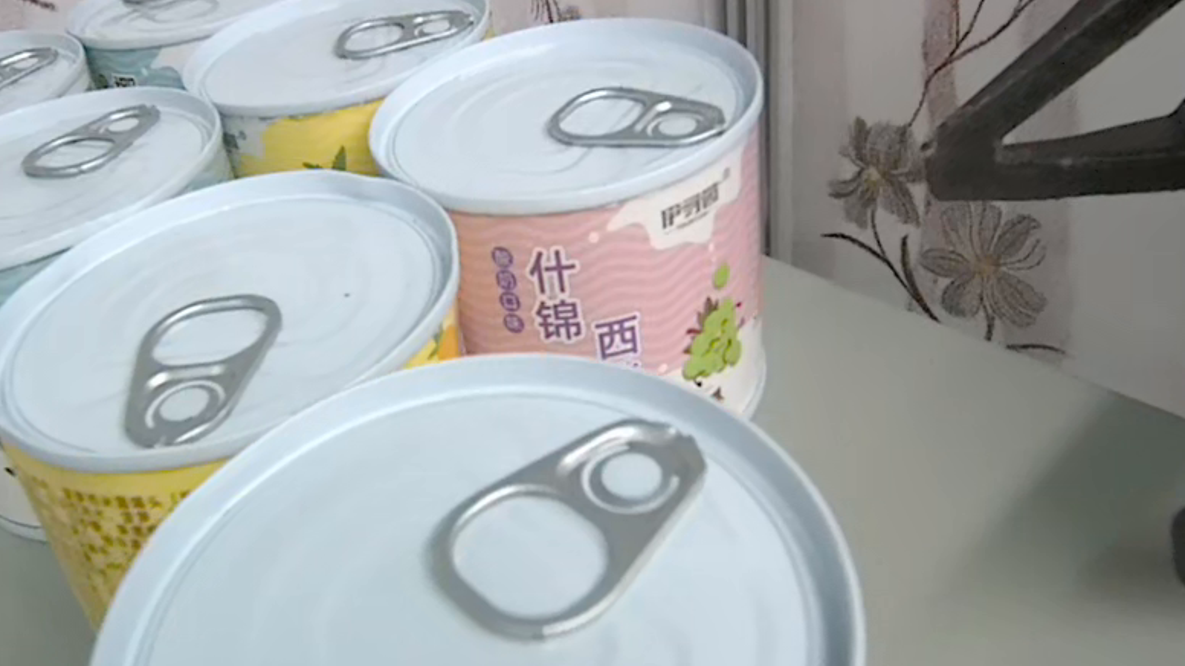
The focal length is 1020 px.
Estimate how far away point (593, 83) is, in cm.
20.4
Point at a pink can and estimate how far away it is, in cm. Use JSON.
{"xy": [587, 132], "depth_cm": 18.7}
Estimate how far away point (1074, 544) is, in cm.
17.1
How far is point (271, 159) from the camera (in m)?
0.221
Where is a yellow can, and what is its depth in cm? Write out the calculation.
Location: (271, 290)
Endpoints: (20, 483), (411, 192)
Size in pixels = √((411 - 20)² + (483 - 192)²) = 487 px
True size ≈ 7.5 cm
Depth = focal length × true size / size in pixels = 1020 × 7.5 / 487 = 15.7 cm
